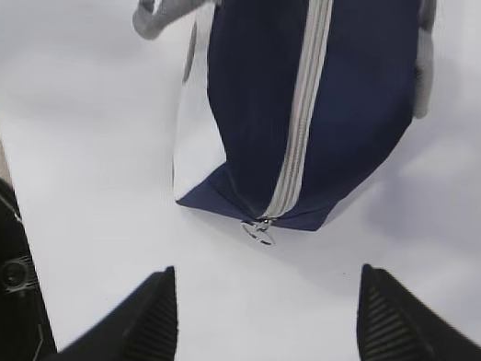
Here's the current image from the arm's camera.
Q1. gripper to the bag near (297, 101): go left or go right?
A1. right

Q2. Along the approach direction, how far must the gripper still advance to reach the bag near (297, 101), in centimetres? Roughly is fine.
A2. 14

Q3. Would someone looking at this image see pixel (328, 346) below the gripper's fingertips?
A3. yes

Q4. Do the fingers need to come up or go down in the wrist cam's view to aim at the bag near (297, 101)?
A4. up

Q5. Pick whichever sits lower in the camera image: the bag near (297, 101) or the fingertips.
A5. the fingertips

